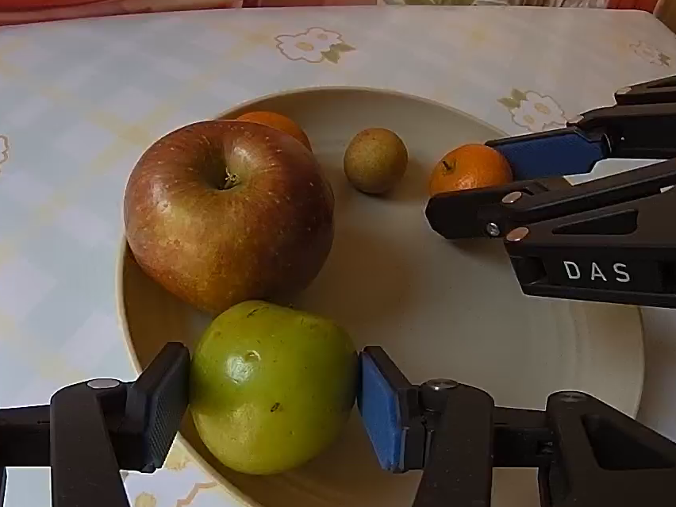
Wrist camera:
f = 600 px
Before the grasp: does the green apple at (274, 373) fit within a 1.8 cm grip aperture?
(A) No (B) Yes
=> A
Please determine how far apart the cream plate at (447, 309) and the orange at (473, 165) are.
(A) 2.9 cm (B) 0.7 cm (C) 1.4 cm (D) 5.8 cm
=> D
Give me the width of the small green-brown round fruit at (376, 158), please.
(A) 1.2 cm (B) 2.7 cm (C) 0.6 cm (D) 5.8 cm
=> B
How do the orange at (473, 165) and the big red apple at (226, 205) compare, which is closer to the camera?
(A) the big red apple (B) the orange
=> A
Looking at this photo, what's the depth of the green apple at (274, 373)?
(A) 3.1 cm (B) 13.5 cm (C) 6.4 cm
=> B
